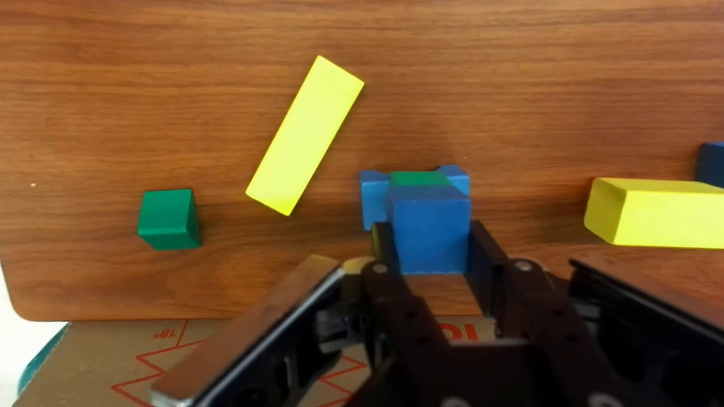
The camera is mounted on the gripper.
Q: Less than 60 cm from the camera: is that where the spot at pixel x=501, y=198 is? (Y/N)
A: Y
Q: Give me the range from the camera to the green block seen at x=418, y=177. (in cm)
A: Looks like 20.9 cm.
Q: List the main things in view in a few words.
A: Coloured blocks, gripper, wooden surface, printed cardboard
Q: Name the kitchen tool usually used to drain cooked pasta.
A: A colander
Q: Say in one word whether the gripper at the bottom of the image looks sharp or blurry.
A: Blurry
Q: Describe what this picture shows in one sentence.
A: A black gripper holds a blue block over a wooden surface with yellow, green and blue blocks on it, next to some printed cardboard.
